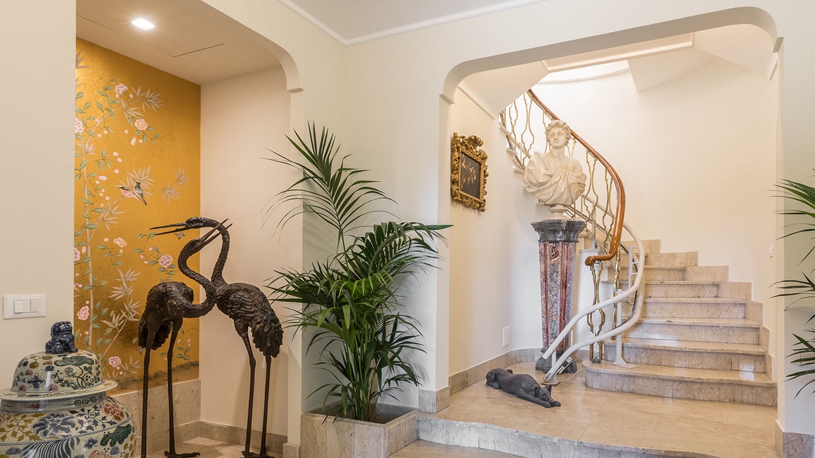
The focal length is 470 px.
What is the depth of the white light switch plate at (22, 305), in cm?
173.2
